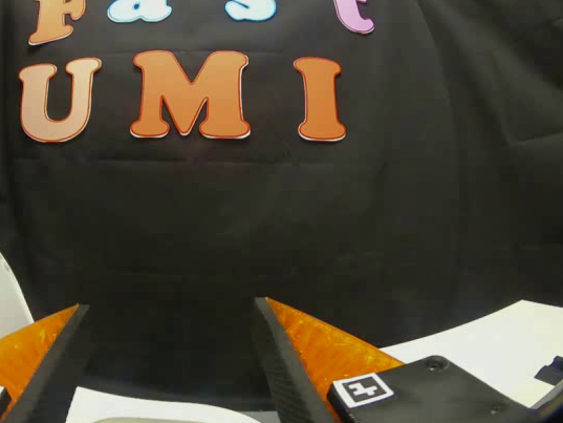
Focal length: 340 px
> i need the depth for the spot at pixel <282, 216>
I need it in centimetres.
115.8
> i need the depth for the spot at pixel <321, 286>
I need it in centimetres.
121.4
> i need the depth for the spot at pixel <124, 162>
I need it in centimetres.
104.7
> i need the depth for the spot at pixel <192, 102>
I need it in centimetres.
104.8
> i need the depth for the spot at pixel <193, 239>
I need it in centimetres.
111.3
